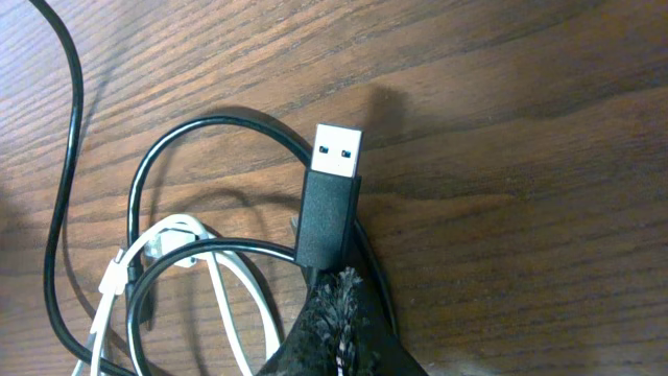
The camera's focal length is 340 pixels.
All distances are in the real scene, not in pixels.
As the crow flies, the spot at [591, 354] to the spot at [351, 265] is 7 cm.
In the real scene, the spot at [478, 145] and the spot at [503, 316] are separated by 5 cm, point to point.
The distance of the spot at [636, 343] from the spot at [534, 165] is about 5 cm.
From where the picture was taken, the spot at [591, 354] is about 9 cm away.
